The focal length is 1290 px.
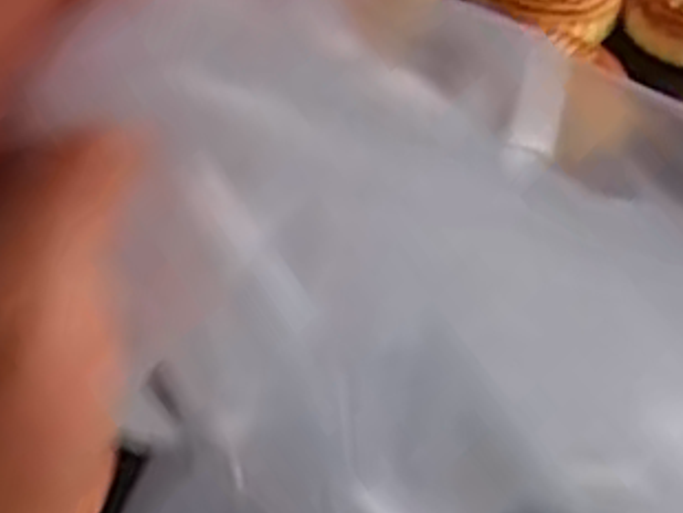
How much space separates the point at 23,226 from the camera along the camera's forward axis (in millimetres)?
211

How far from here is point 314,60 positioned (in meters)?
0.218

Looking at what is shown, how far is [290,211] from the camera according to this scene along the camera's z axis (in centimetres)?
23.0

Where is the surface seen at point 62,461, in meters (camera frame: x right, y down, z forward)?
(-0.047, 0.035, 0.221)

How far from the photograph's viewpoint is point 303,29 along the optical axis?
215mm

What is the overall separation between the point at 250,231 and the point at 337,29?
0.039 m

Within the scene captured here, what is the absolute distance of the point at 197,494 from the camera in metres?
0.342

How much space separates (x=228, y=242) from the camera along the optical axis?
23.0 cm

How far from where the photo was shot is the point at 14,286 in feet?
0.681

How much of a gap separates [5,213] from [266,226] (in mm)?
46

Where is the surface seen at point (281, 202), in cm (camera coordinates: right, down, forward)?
(-1.1, -1.0, 22.9)

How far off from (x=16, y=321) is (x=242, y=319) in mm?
55

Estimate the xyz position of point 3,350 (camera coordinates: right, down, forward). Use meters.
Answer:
(-0.053, 0.015, 0.205)

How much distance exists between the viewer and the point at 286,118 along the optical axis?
0.221m

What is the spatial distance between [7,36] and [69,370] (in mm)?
55

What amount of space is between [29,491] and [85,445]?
0.012m

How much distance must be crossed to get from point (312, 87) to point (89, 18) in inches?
1.53

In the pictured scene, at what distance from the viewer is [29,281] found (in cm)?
20.9
